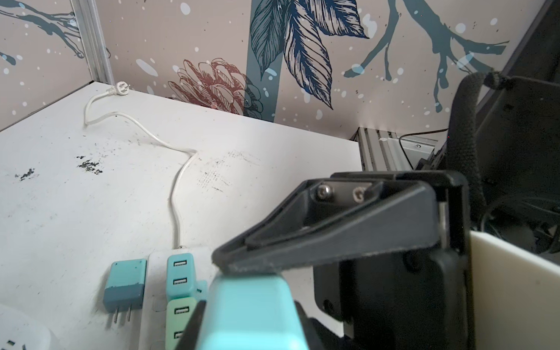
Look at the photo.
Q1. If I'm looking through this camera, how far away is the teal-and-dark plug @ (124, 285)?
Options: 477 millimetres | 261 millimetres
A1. 261 millimetres

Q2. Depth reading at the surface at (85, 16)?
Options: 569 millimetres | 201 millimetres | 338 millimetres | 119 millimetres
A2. 569 millimetres

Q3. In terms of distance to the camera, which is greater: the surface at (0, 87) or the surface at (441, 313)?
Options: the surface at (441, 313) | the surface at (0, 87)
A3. the surface at (0, 87)

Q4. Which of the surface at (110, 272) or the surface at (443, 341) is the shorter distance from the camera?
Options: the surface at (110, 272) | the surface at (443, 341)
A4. the surface at (443, 341)

